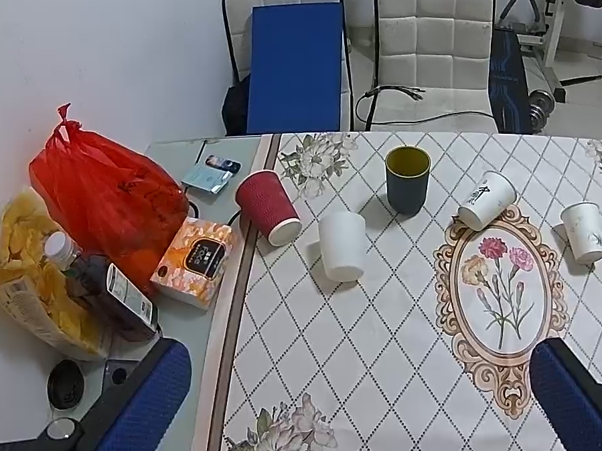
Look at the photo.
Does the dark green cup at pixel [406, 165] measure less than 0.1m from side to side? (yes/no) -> Yes
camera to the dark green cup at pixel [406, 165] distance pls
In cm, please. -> 70.2cm
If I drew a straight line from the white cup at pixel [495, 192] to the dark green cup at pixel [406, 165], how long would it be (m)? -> 0.162m
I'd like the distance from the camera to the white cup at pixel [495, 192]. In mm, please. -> 680mm
